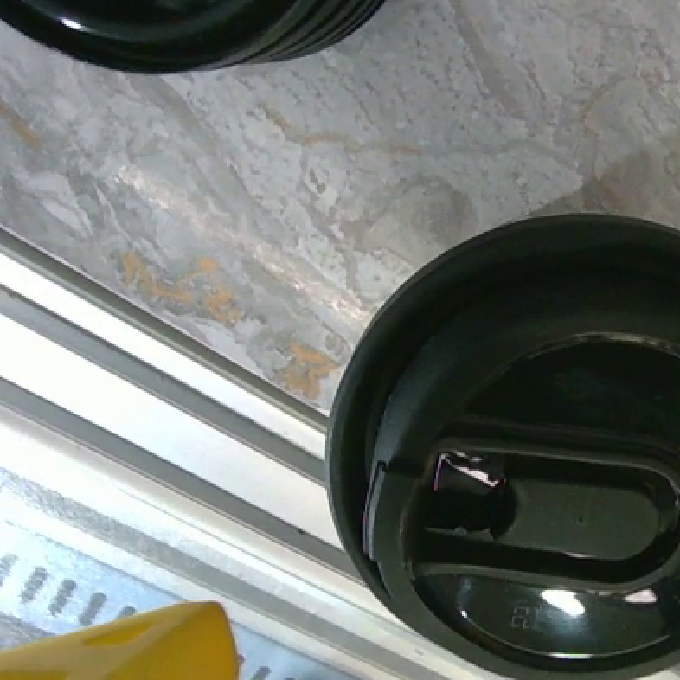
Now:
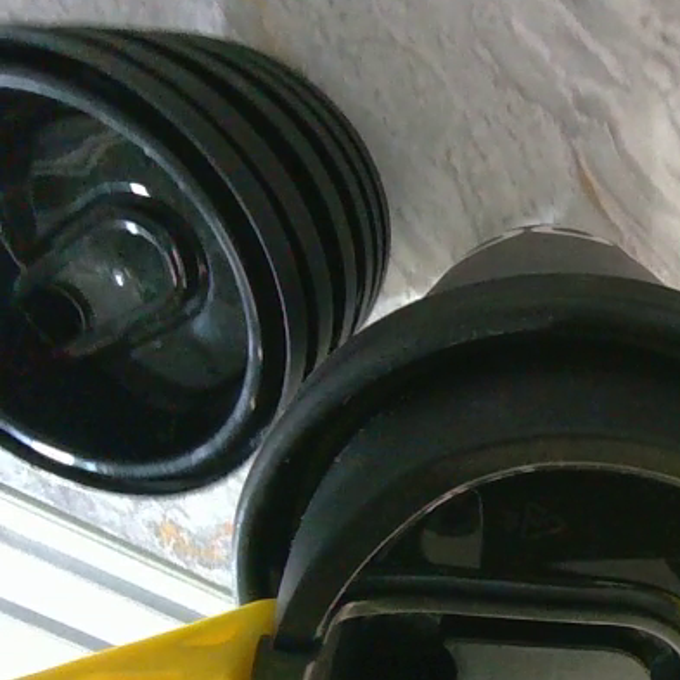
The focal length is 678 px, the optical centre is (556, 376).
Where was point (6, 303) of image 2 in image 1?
out of view
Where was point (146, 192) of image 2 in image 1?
out of view
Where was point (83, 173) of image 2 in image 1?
out of view
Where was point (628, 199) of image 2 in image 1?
out of view
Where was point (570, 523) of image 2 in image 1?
moved
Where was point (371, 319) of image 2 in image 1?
[386, 18]
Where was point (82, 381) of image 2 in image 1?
out of view
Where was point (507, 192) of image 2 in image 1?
out of view
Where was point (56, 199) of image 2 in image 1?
out of view
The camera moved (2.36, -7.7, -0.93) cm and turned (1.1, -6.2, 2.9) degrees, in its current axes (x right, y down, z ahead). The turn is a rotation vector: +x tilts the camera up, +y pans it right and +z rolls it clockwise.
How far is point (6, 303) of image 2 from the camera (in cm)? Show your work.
In image 1: out of view, so can't triangulate
Estimated depth ≈ 14.1 cm
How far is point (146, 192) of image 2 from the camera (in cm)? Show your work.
In image 1: out of view, so can't triangulate
Estimated depth ≈ 12.8 cm
